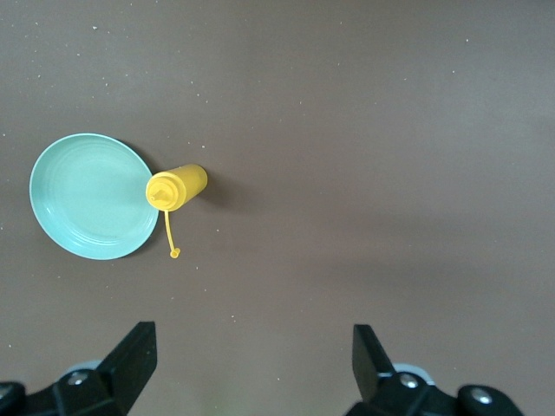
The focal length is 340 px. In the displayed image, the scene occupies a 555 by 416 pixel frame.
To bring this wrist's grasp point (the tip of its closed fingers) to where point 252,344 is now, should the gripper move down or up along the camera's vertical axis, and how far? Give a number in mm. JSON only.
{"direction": "down", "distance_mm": 182}

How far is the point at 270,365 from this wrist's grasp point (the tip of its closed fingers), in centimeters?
49.9

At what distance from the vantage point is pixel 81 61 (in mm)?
491

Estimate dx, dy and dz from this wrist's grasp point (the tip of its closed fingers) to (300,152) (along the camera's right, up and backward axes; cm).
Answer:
(4.3, 14.8, -35.9)

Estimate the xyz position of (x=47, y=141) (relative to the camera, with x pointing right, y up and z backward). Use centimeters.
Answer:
(-36.2, 10.6, -51.8)

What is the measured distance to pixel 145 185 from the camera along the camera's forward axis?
0.52 m

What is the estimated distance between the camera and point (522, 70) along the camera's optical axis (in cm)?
49.8

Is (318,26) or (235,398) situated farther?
(235,398)

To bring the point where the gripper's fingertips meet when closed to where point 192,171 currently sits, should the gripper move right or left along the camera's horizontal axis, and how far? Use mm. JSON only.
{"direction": "left", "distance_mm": 112}

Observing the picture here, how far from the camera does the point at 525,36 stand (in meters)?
0.49

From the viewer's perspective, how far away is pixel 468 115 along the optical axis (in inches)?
20.16

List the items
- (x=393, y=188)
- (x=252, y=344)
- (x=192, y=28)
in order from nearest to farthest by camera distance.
(x=192, y=28) < (x=393, y=188) < (x=252, y=344)

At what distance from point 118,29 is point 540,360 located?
90.0cm

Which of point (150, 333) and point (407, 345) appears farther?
point (407, 345)

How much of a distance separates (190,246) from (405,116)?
400 mm

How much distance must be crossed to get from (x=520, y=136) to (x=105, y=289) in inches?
28.52

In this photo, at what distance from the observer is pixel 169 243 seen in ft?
1.82

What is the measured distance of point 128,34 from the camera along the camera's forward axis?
19.05 inches

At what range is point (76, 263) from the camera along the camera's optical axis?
0.56 m

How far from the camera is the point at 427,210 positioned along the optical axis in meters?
0.55

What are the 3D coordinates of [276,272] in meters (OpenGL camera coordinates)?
(-0.006, -0.107, -0.568)

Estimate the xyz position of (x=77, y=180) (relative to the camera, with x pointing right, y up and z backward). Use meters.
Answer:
(-0.319, 0.046, -0.526)

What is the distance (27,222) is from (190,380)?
0.39 meters

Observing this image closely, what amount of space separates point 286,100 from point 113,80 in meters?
0.26

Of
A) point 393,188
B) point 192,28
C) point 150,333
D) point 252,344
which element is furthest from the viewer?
point 252,344

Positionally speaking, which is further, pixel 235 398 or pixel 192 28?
pixel 235 398

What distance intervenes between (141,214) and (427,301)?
19.79 inches
